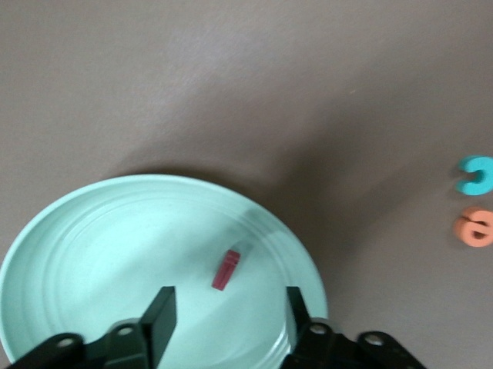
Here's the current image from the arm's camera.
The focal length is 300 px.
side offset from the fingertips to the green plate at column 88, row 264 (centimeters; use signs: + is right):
-9.3
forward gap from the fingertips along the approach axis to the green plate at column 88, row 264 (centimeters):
2.7
